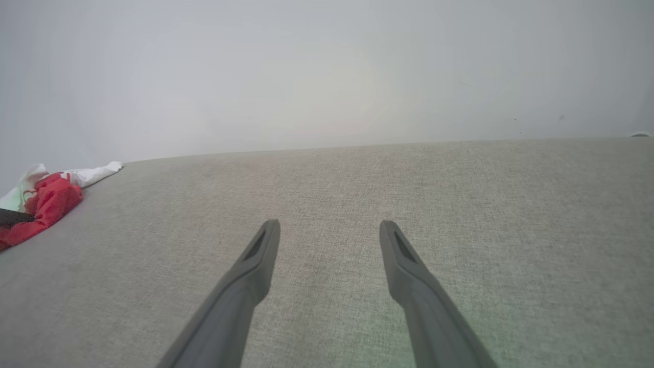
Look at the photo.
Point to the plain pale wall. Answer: [327, 67]
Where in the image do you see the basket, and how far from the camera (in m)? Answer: I don't see the basket anywhere in the frame.
